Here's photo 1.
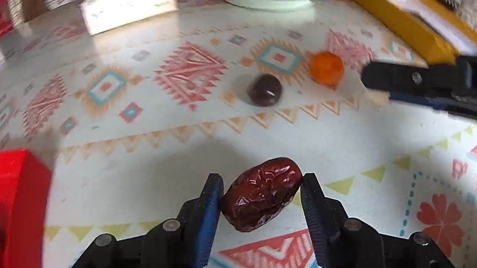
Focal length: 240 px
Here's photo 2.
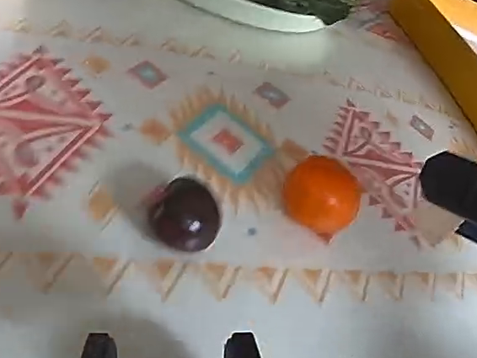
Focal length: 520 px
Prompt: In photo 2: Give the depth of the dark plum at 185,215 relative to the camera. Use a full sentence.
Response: Seen from the camera, the dark plum at 185,215 lies at a depth of 180 millimetres.

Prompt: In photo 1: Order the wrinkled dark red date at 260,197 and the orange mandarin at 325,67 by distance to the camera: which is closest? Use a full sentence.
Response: In the comparison between the wrinkled dark red date at 260,197 and the orange mandarin at 325,67, the closer to the camera is the wrinkled dark red date.

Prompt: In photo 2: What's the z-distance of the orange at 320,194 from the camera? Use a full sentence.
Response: From where the picture was taken, the orange at 320,194 is about 205 millimetres away.

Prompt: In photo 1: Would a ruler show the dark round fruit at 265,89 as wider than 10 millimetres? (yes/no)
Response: yes

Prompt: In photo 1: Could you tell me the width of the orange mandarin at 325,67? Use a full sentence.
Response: The breadth of the orange mandarin at 325,67 is about 34 millimetres.

